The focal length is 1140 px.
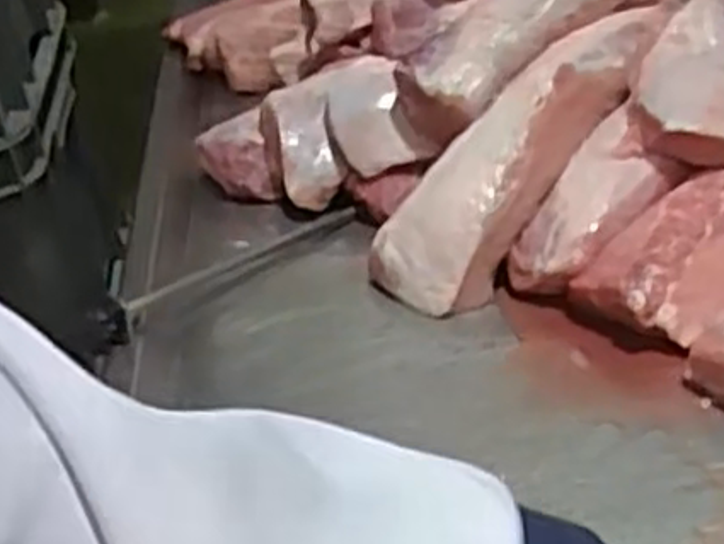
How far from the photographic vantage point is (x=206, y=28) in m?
1.401

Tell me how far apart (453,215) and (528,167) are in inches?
2.90

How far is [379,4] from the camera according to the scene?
1.124m

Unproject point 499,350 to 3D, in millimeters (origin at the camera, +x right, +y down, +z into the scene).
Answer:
(113, 63, 913)

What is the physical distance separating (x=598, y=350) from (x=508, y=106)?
0.234 metres

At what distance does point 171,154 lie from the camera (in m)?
1.274

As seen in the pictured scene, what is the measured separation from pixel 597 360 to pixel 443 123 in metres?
0.280

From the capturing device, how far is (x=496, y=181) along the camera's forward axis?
952mm

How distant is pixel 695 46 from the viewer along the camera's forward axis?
101.5 centimetres

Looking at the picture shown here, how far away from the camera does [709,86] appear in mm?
1002

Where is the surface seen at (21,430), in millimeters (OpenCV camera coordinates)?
(-71, 34, 247)

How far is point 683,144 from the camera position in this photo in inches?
36.90

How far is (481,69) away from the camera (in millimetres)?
1021

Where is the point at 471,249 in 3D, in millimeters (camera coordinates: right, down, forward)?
(92, -18, 943)

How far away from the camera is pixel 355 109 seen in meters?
1.095
